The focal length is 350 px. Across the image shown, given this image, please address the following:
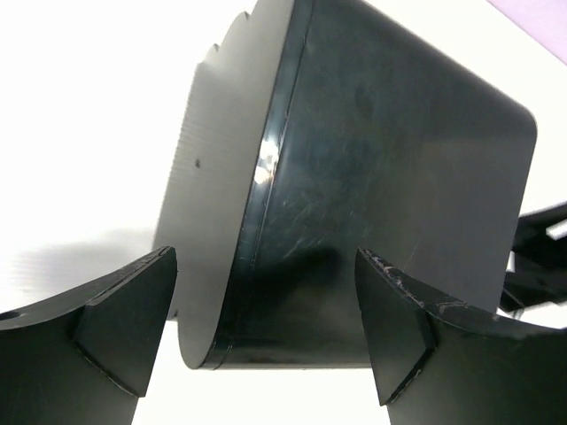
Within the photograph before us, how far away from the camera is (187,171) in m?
0.241

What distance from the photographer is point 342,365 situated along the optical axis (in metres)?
0.177

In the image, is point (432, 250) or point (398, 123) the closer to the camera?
point (398, 123)

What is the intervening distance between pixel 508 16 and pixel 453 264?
18.26 inches

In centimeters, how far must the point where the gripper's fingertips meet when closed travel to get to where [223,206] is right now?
3.0

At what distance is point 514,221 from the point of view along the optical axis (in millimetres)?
219

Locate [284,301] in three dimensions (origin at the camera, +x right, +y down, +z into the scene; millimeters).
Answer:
(3, 37, 149)

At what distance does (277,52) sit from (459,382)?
0.129 m

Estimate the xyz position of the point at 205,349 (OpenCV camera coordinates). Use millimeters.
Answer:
(-29, 55, 144)

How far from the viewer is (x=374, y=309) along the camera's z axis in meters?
0.119

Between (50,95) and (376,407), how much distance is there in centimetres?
48.7

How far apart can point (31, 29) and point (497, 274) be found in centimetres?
35.6

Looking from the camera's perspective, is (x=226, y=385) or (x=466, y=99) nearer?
(x=466, y=99)

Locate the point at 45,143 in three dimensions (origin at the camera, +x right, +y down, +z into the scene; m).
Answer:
(-0.171, -0.053, 0.255)

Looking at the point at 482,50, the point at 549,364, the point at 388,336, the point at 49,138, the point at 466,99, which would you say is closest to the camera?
the point at 549,364

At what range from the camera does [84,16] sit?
0.257m

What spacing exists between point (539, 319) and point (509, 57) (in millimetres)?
447

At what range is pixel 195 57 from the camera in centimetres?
29.7

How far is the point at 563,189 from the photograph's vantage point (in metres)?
0.598

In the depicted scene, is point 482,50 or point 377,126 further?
point 482,50

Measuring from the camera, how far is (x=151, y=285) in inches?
4.76

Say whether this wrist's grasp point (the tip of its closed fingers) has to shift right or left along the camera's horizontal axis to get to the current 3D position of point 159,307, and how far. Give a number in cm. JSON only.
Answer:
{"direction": "left", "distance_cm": 3.9}

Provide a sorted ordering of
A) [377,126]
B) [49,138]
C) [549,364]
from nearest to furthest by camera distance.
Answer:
[549,364], [377,126], [49,138]

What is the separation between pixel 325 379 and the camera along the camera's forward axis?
401 millimetres

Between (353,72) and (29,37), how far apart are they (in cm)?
23.7

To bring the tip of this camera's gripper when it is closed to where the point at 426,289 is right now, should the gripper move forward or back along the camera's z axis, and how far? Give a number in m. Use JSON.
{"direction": "back", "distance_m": 0.052}

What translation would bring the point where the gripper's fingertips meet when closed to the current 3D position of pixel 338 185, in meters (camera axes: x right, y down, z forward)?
(0.033, -0.030, 0.005)
